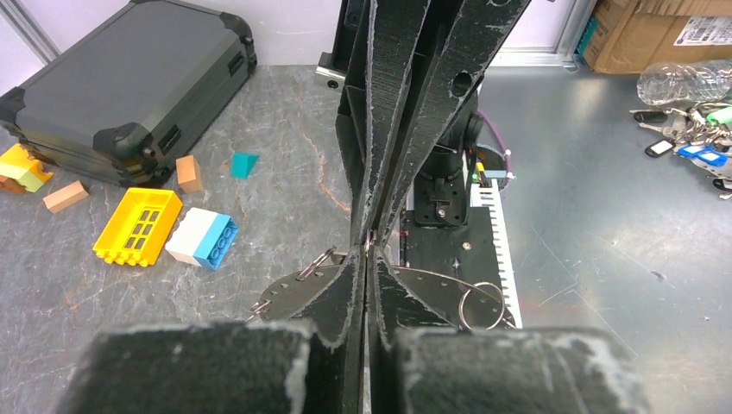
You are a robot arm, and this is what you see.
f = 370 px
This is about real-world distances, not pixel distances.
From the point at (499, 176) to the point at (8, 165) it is 71.0 cm.
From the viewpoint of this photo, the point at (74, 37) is 73.6 cm away.
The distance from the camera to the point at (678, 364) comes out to 38.1 cm.
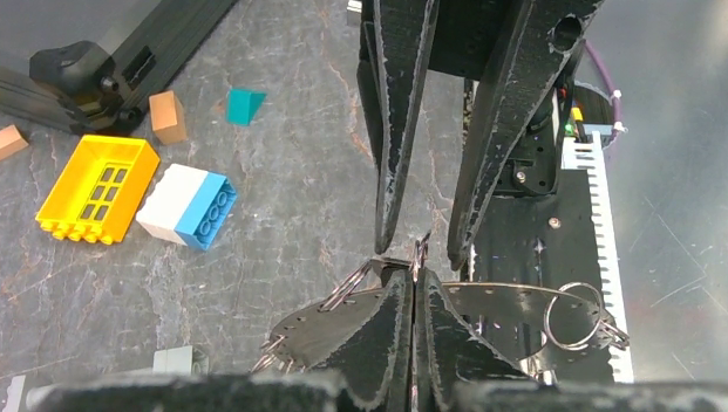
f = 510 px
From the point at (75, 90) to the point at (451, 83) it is 36.0 cm.
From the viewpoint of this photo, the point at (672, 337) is 37.4 cm away.
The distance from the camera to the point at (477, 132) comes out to 15.6 cm.
